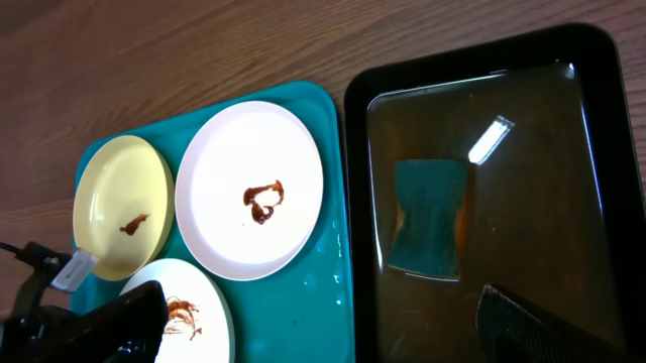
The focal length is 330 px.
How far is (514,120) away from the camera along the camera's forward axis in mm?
261

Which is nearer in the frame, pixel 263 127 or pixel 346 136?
pixel 346 136

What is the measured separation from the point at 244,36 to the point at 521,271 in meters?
0.378

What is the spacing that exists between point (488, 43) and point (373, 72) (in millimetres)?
88

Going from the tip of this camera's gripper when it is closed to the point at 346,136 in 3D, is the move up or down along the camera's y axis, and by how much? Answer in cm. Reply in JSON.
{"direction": "up", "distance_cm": 7.3}

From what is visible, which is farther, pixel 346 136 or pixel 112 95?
pixel 112 95

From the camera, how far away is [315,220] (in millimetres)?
306

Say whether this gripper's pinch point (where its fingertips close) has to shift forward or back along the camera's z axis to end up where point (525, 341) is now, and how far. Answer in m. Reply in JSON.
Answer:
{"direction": "back", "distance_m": 0.021}

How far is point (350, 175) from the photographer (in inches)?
11.34

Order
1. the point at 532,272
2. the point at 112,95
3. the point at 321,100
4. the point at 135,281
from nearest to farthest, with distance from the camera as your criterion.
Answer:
the point at 532,272 → the point at 321,100 → the point at 135,281 → the point at 112,95

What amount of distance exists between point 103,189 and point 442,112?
45.5 cm

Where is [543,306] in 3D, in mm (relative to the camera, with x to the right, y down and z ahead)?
(163, 92, 237)

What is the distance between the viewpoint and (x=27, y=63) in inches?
24.51

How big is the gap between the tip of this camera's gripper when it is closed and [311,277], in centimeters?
22.8

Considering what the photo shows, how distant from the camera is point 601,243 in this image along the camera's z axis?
228 millimetres

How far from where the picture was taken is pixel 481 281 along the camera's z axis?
25.5cm

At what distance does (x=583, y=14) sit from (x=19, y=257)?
57.1 centimetres

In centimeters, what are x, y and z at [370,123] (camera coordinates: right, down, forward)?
(4.8, -5.4, 31.1)

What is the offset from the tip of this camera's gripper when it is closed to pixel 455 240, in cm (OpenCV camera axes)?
(10.3, 1.1, 15.2)

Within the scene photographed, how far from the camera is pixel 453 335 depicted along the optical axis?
0.848ft

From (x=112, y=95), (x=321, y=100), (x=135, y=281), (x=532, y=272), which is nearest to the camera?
(x=532, y=272)

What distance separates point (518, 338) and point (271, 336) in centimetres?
29.1

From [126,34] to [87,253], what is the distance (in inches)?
13.63

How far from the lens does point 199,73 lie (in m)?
0.423

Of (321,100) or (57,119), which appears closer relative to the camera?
(321,100)

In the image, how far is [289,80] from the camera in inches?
14.23

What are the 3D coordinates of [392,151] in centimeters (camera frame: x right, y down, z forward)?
(6.6, -2.6, 30.0)
